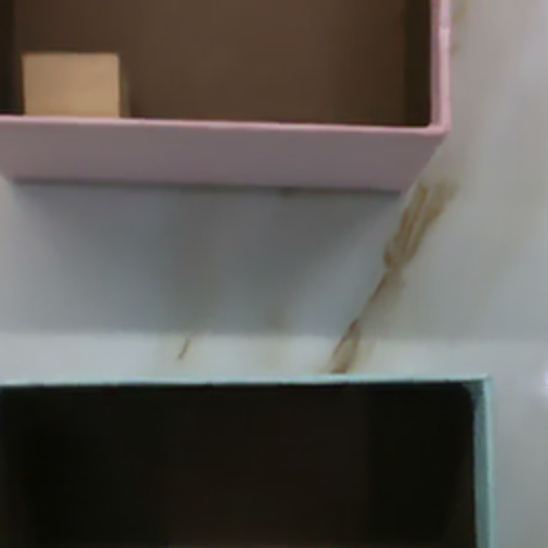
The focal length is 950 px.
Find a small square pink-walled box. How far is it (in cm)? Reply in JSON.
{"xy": [234, 150], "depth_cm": 29.0}
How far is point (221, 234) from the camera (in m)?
0.337
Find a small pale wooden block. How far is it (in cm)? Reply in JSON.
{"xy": [72, 80], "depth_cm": 30.7}
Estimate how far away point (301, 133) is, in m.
0.271
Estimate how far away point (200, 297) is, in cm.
33.6
